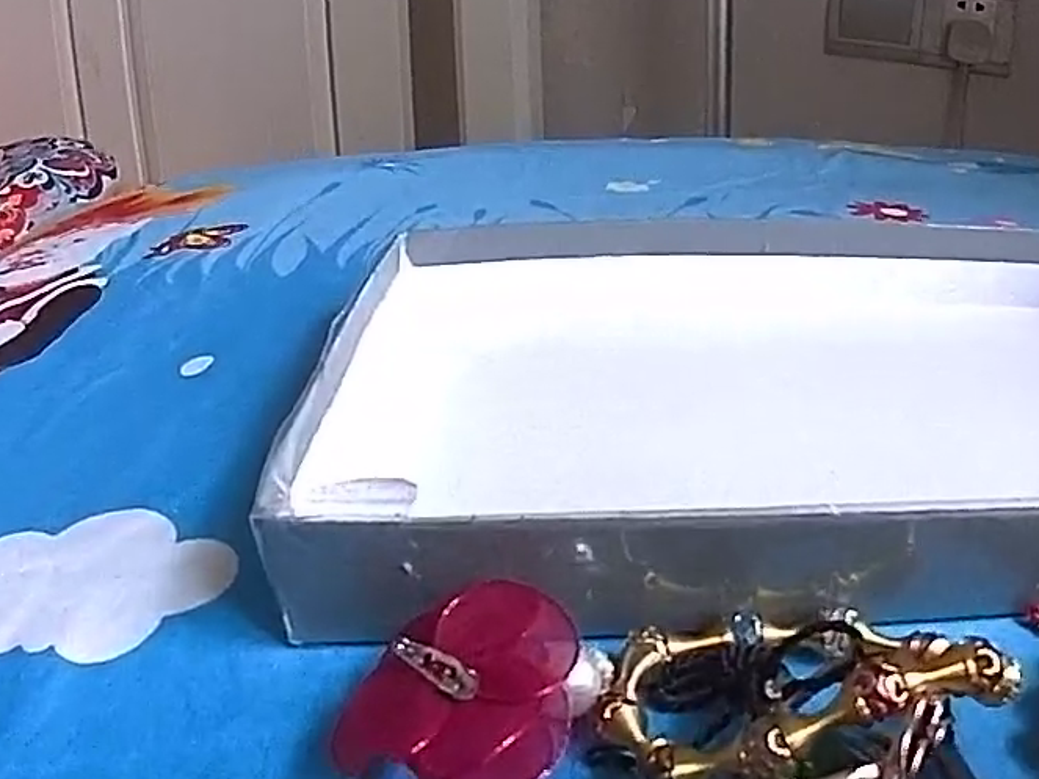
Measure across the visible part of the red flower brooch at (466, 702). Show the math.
Real size ≈ 3.6 cm
Endpoints: (392, 642), (550, 769)
Size in pixels = √((550 - 392)² + (769 - 642)²) = 203 px
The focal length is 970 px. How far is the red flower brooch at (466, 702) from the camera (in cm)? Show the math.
Distance = focal length · real size / size in pixels = 970 · 3.6 / 203 = 17.2 cm
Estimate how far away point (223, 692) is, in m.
0.19
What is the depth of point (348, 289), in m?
0.36
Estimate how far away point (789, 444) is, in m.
0.26
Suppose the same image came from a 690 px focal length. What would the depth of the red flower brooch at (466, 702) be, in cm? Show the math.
Distance = focal length · real size / size in pixels = 690 · 3.6 / 203 = 12.2 cm
